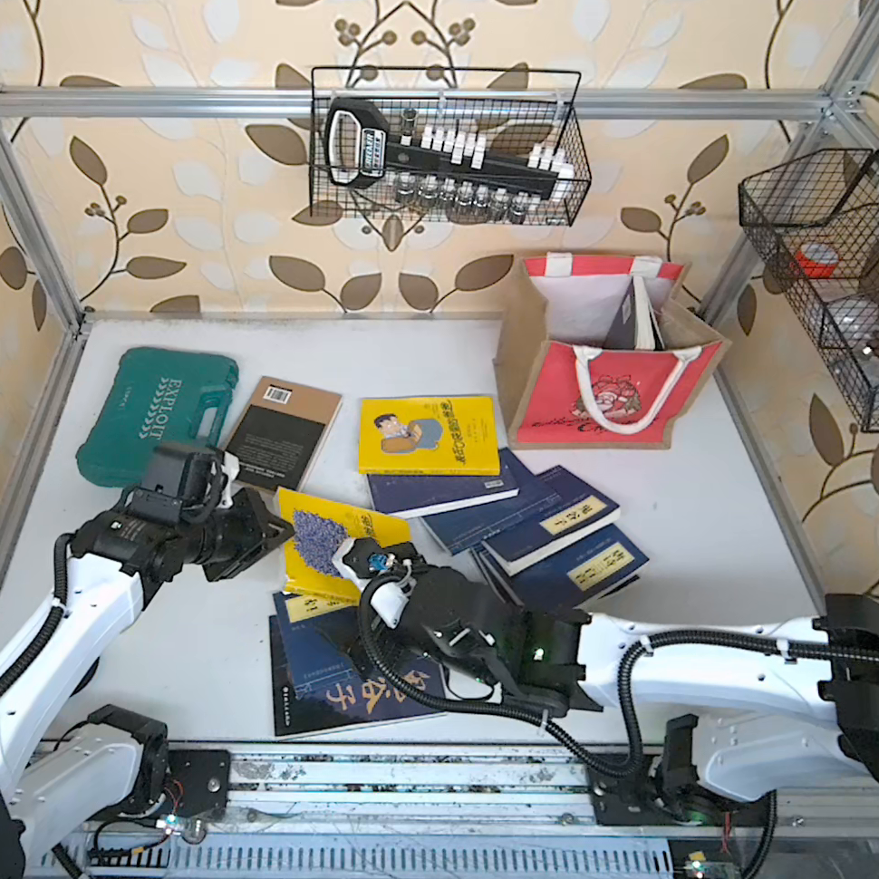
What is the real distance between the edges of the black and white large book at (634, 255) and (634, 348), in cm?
15.6
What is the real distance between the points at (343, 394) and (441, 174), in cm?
39.7
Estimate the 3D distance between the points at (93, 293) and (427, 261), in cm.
61.2
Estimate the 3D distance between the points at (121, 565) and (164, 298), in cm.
76.3
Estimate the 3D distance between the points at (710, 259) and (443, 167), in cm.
59.3
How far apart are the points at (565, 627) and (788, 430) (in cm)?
71.1
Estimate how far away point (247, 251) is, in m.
1.15
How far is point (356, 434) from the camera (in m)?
1.05
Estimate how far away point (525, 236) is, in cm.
112.5
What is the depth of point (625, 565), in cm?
88.0
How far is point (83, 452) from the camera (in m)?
0.99
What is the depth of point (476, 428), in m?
1.02
